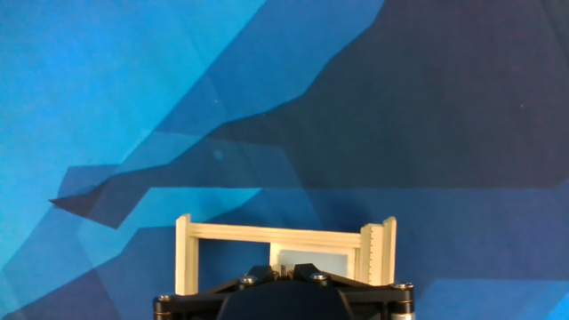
The distance from the camera to the spot at (55, 53) comes out to 28.7 centimeters.
Seen from the camera, the spot at (2, 185) lies at a depth of 30.2 centimeters.
The spot at (350, 192) appears at a camera distance of 28.3 centimeters.
The straight-line distance between the spot at (55, 53) and the spot at (396, 192) is 26.1 centimeters.
